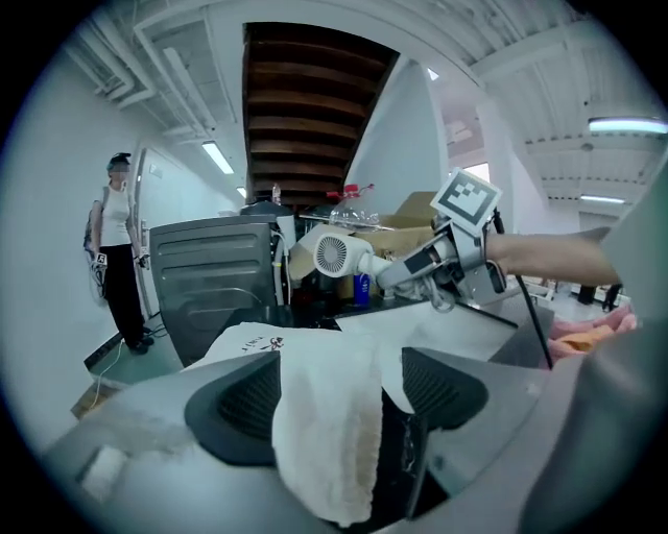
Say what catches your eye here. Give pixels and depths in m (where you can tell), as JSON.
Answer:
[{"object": "white hair dryer", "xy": [331, 255], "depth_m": 0.245}, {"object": "cloth bag", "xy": [313, 417]}]

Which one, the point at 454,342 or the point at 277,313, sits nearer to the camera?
the point at 454,342

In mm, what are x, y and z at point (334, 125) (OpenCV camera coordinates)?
(-40, -1551, 1336)

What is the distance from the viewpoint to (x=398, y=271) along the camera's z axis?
18.9cm

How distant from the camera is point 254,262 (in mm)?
532

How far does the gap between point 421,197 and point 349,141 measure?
3.955 feet

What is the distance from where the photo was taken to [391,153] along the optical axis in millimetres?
1216

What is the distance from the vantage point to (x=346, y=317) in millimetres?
423

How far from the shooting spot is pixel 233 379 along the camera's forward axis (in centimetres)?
4.9

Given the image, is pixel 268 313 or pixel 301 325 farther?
pixel 268 313

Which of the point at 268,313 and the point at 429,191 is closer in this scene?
the point at 268,313

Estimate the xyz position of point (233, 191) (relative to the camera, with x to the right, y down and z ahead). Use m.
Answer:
(-2.995, -2.257, 3.740)

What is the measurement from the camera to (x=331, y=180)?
2064mm

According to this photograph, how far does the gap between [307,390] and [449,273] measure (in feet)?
0.676

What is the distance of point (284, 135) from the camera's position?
132.9cm

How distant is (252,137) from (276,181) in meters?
0.653

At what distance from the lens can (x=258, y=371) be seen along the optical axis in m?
0.063

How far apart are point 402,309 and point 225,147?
3548 mm
